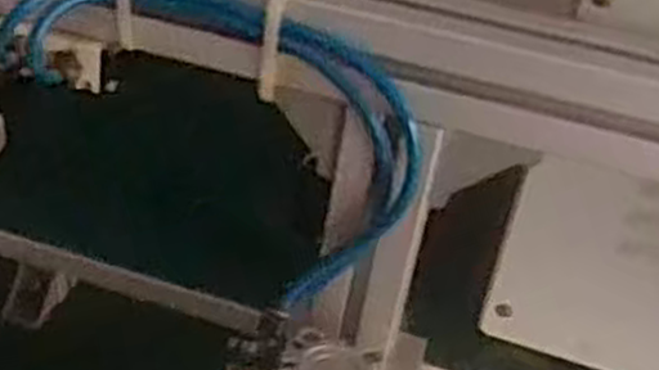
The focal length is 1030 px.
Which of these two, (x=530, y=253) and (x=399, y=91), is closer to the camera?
(x=399, y=91)

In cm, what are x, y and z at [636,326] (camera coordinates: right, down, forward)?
(14.7, 6.9, 51.5)

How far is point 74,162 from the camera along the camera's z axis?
700 millimetres

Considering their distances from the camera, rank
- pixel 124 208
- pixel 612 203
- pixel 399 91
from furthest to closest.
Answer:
pixel 124 208 > pixel 612 203 > pixel 399 91

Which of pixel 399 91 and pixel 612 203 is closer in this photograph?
pixel 399 91

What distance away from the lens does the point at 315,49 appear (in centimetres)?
41.0

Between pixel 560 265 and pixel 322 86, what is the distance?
0.546 feet

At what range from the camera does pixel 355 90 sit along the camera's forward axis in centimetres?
41.5

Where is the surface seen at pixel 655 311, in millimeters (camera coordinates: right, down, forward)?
(154, 60, 509)

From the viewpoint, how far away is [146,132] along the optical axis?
0.72 m

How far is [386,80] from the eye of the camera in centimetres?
41.1

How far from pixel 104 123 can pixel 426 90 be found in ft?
1.15

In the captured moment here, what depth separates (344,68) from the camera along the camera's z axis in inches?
16.19

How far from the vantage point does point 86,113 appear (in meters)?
0.70

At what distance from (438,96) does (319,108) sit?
0.05m

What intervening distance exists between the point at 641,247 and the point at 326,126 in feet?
0.55

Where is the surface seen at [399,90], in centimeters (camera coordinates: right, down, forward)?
(2.7, -3.7, 41.2)

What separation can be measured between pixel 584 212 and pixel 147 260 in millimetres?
344

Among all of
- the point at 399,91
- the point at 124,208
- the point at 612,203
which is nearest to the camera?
the point at 399,91

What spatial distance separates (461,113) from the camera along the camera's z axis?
41.5cm

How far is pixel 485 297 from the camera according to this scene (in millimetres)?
531

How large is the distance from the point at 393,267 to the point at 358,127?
6.8cm
